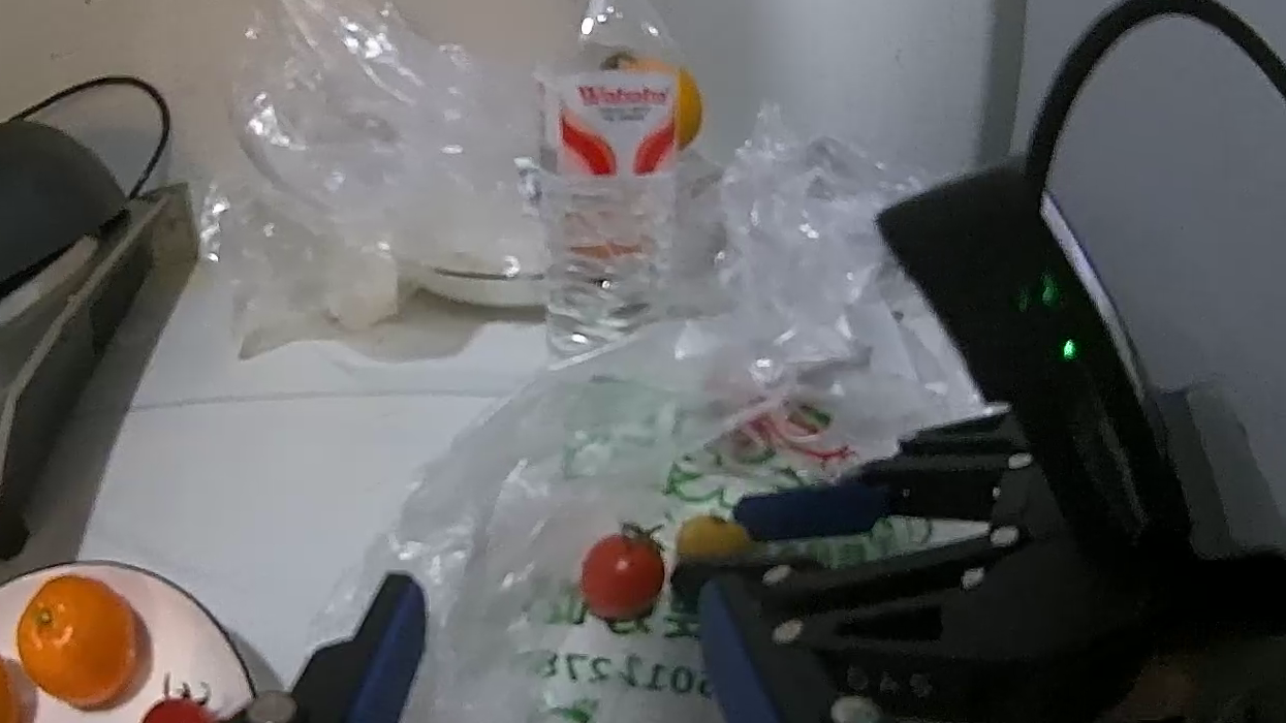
Is the small red tomato at (623, 575) too wide to fit in the gripper, which opens to 0.01 metres? (Y/N)
Y.
Which way, right or left, should the orange at (77, 631) be shifted to be centred horizontally in the image?
Right.
Which way must the small red tomato at (623, 575) move to reach the orange at (77, 631), left or right?
Left.
